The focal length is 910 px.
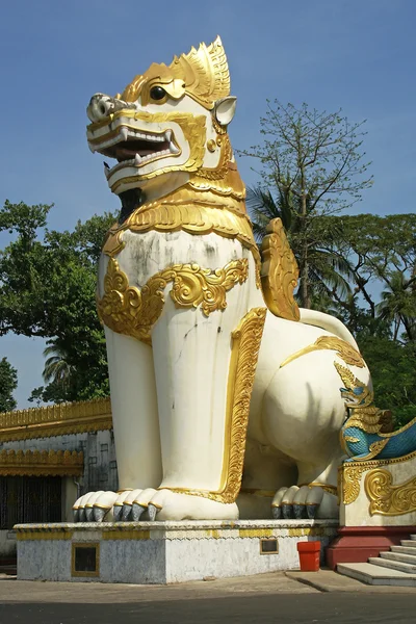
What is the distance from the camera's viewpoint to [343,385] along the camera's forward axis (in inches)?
384

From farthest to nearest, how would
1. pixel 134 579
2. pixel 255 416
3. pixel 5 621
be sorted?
1. pixel 255 416
2. pixel 134 579
3. pixel 5 621

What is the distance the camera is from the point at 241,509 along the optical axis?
10172mm

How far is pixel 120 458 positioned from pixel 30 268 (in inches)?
527

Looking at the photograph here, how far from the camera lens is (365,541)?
895 cm

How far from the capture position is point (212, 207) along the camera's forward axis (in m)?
9.20

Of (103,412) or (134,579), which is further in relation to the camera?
(103,412)

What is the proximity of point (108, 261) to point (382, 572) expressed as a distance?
3933 millimetres

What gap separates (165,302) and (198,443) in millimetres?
1387

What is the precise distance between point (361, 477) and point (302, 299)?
12770 millimetres

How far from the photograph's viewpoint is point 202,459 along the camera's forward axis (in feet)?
28.0

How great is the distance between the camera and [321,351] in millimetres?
9977

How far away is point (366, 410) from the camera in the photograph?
9.40m

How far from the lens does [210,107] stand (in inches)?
375

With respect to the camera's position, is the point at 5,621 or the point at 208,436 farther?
the point at 208,436

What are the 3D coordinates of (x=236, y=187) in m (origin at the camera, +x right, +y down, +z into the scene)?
(0.30, -1.32, 9.62)

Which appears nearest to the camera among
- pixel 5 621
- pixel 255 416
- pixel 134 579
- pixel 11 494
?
pixel 5 621

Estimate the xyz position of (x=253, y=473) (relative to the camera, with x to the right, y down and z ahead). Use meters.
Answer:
(0.52, 1.86, 10.41)

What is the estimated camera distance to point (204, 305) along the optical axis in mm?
8797

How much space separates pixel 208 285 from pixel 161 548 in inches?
100

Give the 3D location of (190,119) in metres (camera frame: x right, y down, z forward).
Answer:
(-0.18, -1.98, 9.31)

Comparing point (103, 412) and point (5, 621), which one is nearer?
point (5, 621)

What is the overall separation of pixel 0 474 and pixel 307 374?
5243mm
